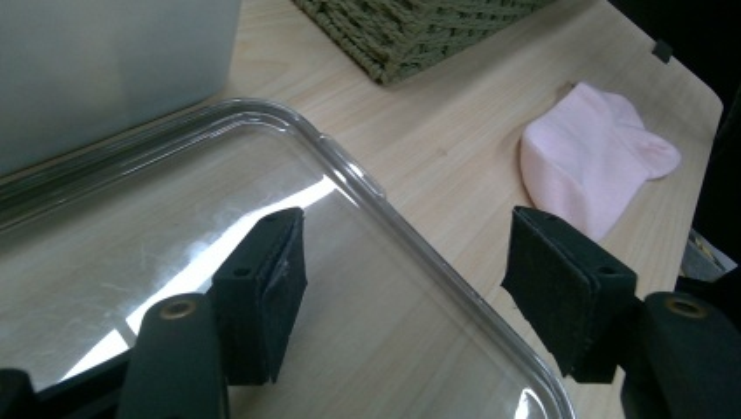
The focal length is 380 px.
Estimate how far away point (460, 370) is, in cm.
14.6
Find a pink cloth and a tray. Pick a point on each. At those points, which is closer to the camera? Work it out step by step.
Pink cloth: pixel (593, 154), depth ≈ 26.2 cm
Tray: pixel (126, 220), depth ≈ 12.9 cm
Comparison: 12.9 < 26.2
Answer: tray
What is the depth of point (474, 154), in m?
0.216
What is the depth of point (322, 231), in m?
0.155
